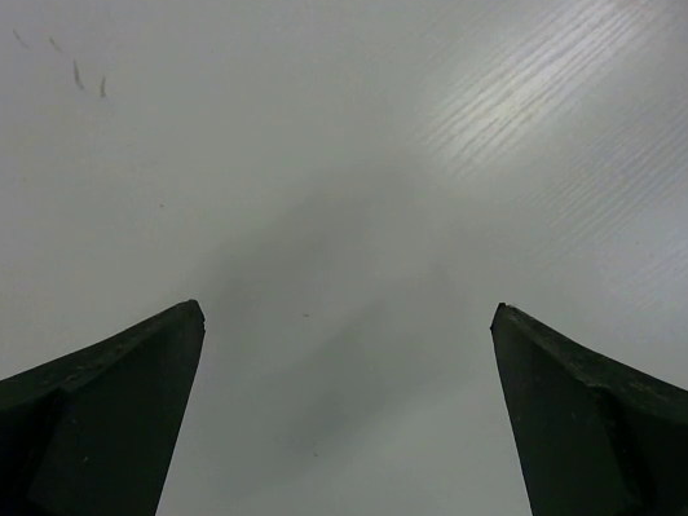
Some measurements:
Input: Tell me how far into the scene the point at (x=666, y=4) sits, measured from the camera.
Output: About 25.3 cm from the camera.
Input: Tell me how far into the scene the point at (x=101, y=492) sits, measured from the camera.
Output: About 9.7 cm from the camera.
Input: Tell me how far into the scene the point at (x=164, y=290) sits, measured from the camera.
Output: About 32.2 cm from the camera.
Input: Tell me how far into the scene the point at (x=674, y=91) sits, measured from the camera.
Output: About 26.0 cm from the camera.
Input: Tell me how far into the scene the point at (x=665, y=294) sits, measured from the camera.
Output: About 27.9 cm from the camera.
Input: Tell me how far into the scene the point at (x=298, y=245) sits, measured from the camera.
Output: About 30.4 cm from the camera.
